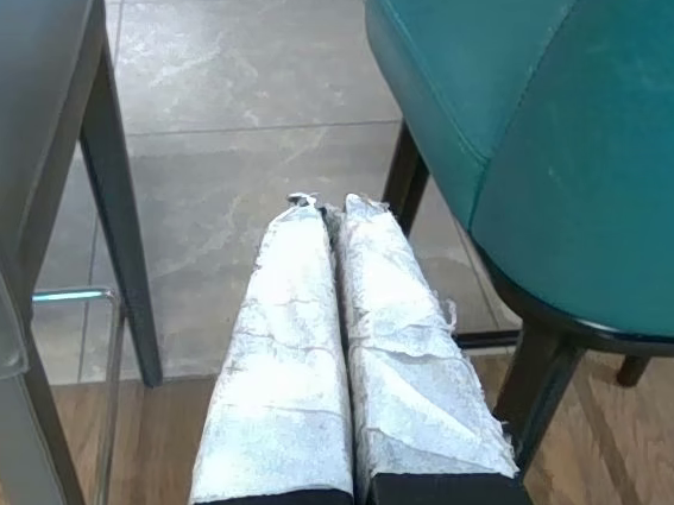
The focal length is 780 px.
In this photo, of the point at 672,492 and the point at 466,163, the one closer to the camera is the point at 466,163.
The vector from the point at 64,245 to the point at 640,144 has a length of 1.09 m.
Judging by eye, the point at 163,126 is 1.53 m from the camera.
